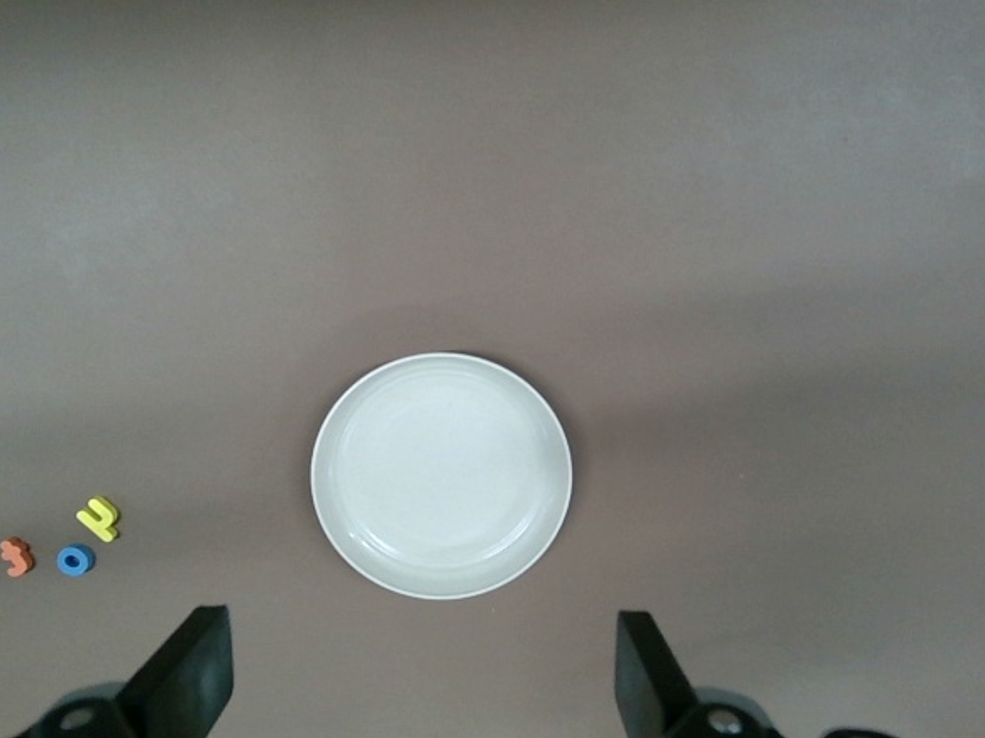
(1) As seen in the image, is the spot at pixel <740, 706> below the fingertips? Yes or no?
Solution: yes
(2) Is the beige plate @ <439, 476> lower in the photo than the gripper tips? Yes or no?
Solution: no
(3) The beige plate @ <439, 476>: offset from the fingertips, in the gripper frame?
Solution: 1.3 cm left, 5.2 cm down and 35.1 cm forward
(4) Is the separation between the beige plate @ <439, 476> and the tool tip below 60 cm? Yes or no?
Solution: yes
